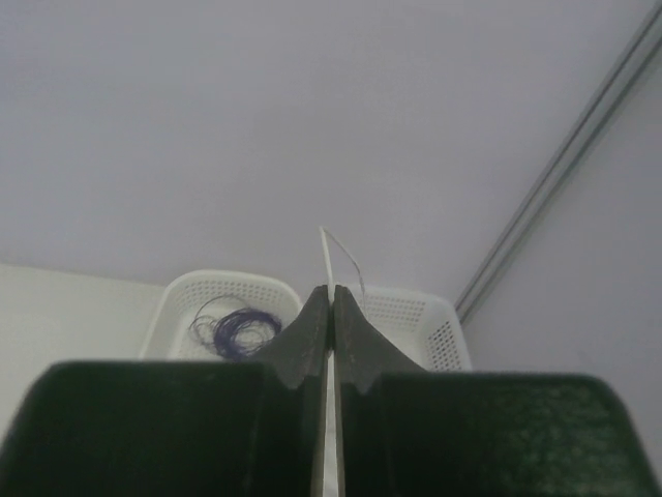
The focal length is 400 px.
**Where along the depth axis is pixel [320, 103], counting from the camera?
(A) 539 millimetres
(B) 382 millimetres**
(A)

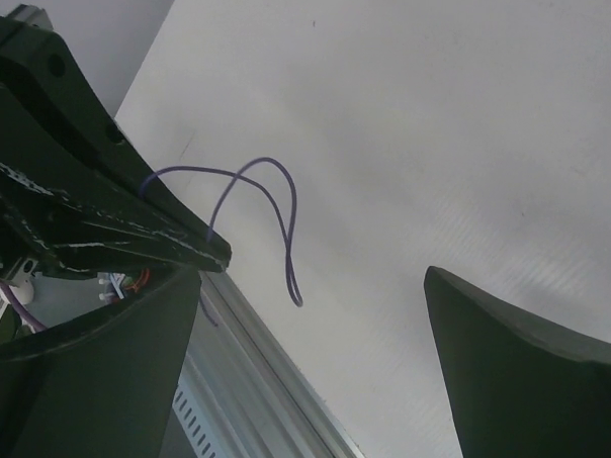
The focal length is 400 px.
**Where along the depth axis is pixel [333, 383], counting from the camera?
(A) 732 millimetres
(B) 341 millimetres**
(B)

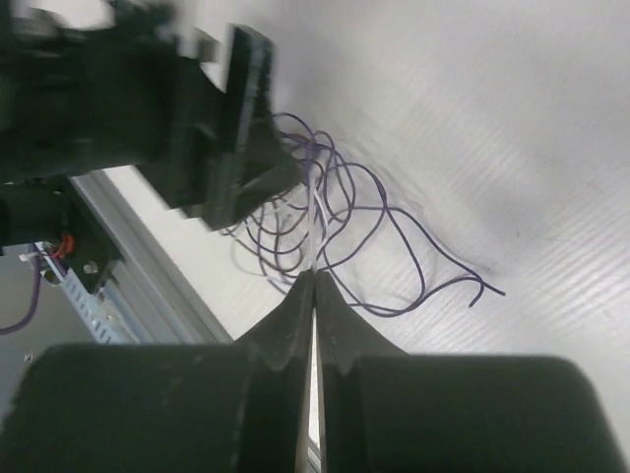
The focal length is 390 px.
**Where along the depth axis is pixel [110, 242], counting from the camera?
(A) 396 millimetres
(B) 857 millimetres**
(A)

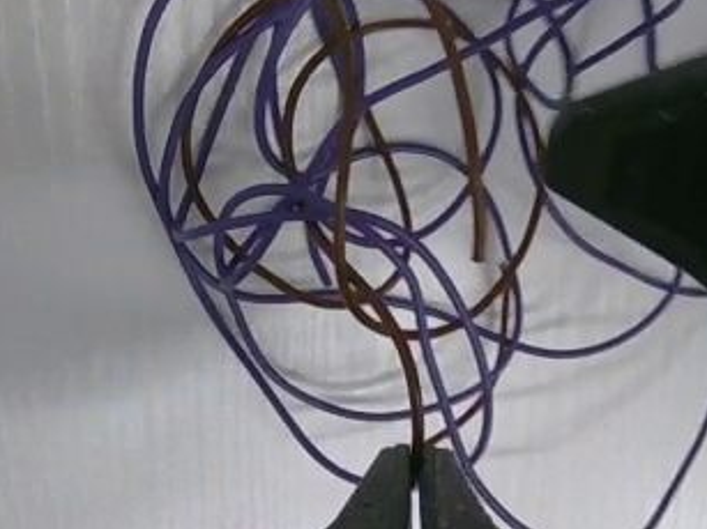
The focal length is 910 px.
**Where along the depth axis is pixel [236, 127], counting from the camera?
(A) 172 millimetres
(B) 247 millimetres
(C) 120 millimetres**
(A)

